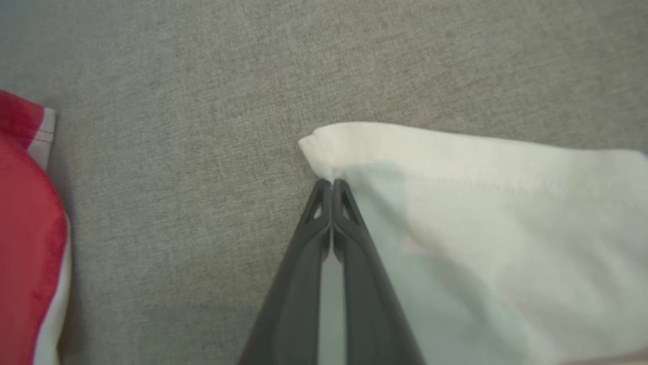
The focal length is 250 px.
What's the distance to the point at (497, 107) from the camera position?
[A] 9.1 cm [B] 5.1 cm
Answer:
[A]
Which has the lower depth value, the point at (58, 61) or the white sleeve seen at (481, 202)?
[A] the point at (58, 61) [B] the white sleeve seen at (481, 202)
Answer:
[B]
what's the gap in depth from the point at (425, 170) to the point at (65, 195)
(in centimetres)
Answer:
2.1 cm
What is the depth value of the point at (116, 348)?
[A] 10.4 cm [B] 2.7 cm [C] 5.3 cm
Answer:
[A]
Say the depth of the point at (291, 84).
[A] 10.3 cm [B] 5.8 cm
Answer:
[A]
